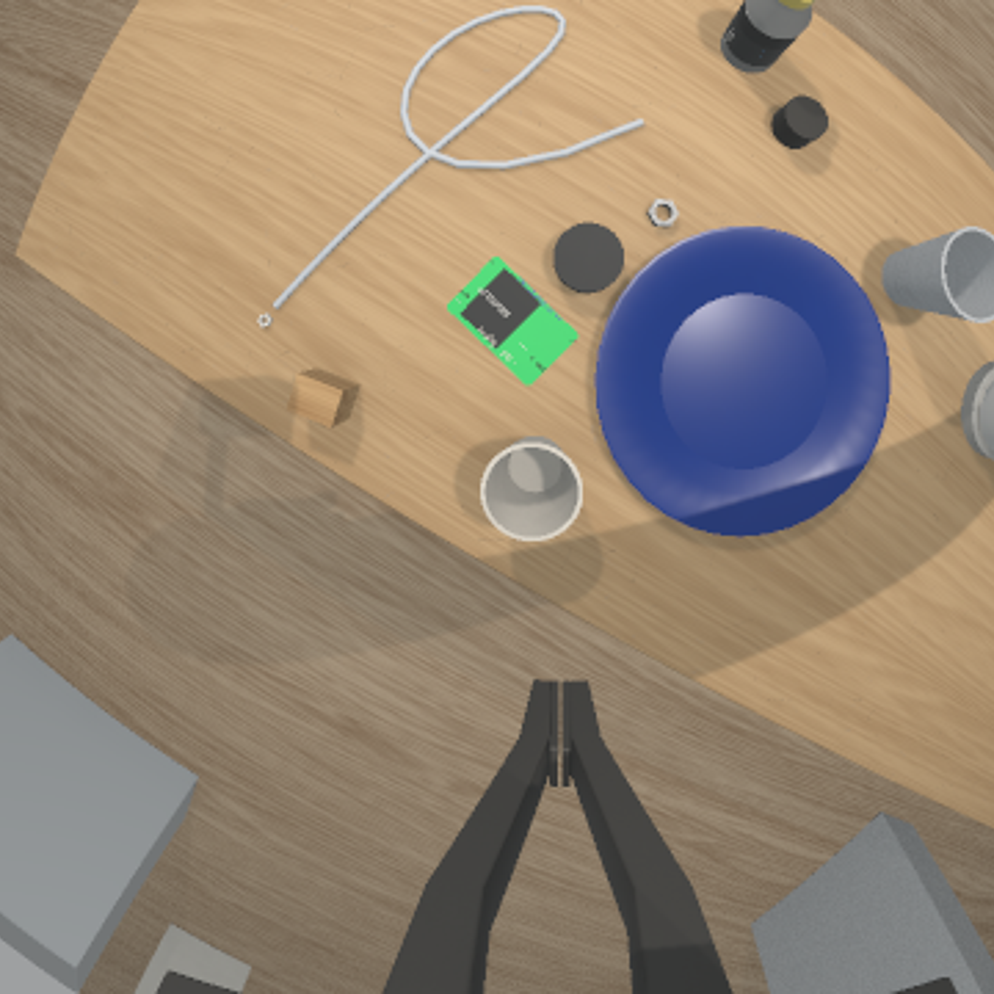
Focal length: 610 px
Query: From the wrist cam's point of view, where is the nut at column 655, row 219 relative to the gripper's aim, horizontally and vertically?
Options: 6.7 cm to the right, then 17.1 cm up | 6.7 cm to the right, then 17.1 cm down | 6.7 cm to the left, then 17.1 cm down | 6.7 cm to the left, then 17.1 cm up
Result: 6.7 cm to the right, then 17.1 cm up
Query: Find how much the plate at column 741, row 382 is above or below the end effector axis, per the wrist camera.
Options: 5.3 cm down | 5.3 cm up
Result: 5.3 cm up
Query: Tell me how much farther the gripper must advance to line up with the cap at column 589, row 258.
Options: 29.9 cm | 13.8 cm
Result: 29.9 cm
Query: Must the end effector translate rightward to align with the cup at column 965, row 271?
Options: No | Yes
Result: Yes
